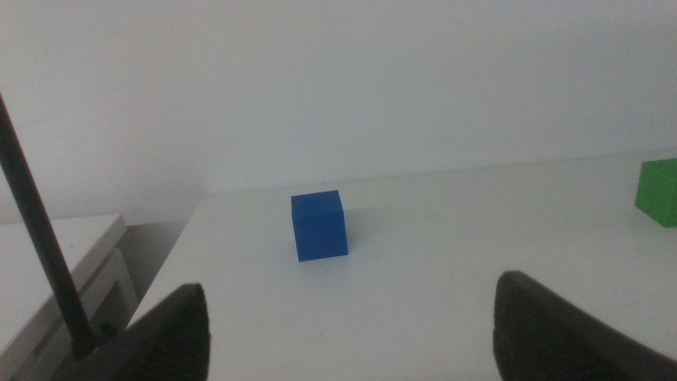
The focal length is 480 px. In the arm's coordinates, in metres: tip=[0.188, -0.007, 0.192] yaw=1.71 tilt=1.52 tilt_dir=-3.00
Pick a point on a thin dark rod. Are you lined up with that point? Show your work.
Thin dark rod: at (43, 229)
Going straight down, the gripper lands: below the picture
Offset right in the picture: about -0.276 m
Offset up in the picture: about 0.280 m
Picture right, in the arm's axes = (cos(yaw), sin(yaw)) = (cos(1.71), sin(1.71)) = (-0.139, 0.990)
Picture up, in the arm's axes = (-sin(yaw), cos(yaw)) = (-0.990, -0.139)
Move = offset right * picture right + offset up * picture up = -0.276 * (-0.139, 0.990) + 0.280 * (-0.990, -0.139) = (-0.239, -0.312) m
New position = tip + move = (0.188, -0.007) + (-0.239, -0.312) = (-0.051, -0.319) m
Length of the move = sqrt((-0.239)^2 + (-0.312)^2) = 0.393 m
Lined up (within 0.02 m)? 0.393 >= 0.02, so no
